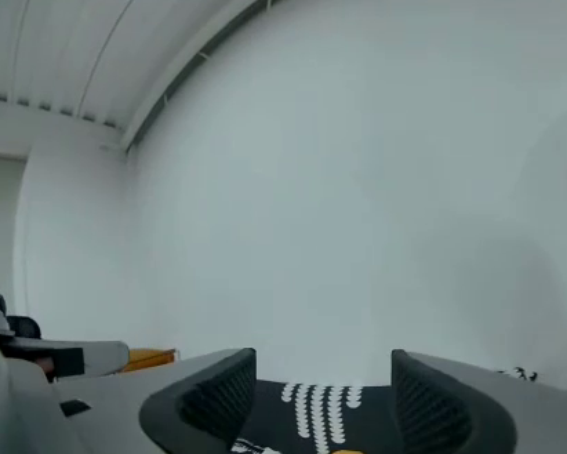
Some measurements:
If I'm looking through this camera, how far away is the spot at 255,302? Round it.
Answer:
About 84 cm
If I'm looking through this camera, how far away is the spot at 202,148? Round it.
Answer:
About 119 cm
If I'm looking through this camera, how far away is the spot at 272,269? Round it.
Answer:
About 80 cm
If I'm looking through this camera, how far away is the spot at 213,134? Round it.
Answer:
About 114 cm
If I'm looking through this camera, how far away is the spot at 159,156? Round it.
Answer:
About 158 cm
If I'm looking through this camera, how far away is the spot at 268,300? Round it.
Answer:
About 80 cm
